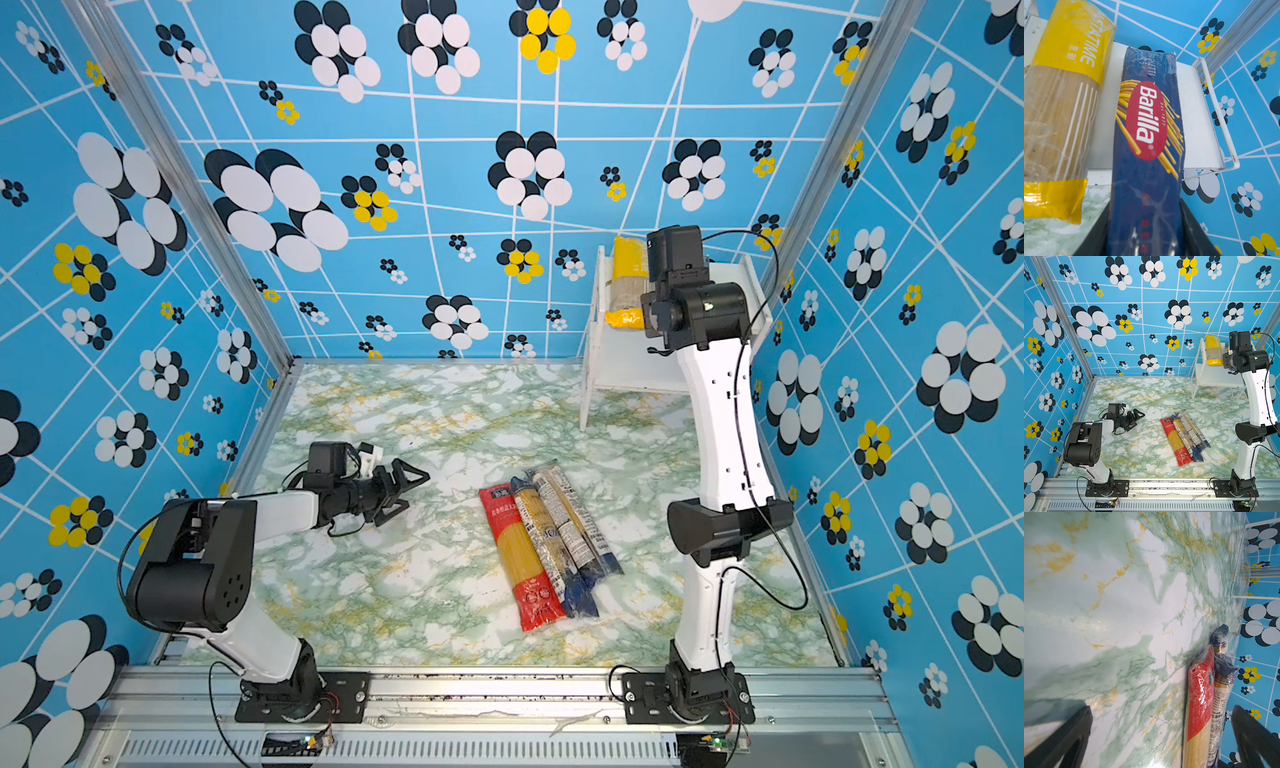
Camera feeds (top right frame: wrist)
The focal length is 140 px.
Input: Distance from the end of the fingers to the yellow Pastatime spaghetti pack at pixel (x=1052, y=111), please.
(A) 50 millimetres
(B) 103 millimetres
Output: B
